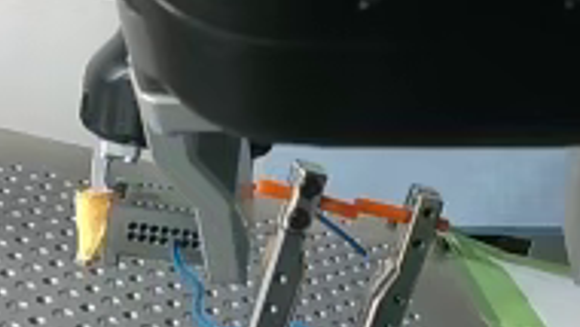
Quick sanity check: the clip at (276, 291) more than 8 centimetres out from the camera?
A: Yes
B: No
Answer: A
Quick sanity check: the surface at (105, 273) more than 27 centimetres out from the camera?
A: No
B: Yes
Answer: B
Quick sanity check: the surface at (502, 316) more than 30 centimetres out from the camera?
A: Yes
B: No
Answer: A
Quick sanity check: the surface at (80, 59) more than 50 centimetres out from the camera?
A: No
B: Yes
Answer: B
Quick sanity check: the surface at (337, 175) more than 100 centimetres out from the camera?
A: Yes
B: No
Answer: B
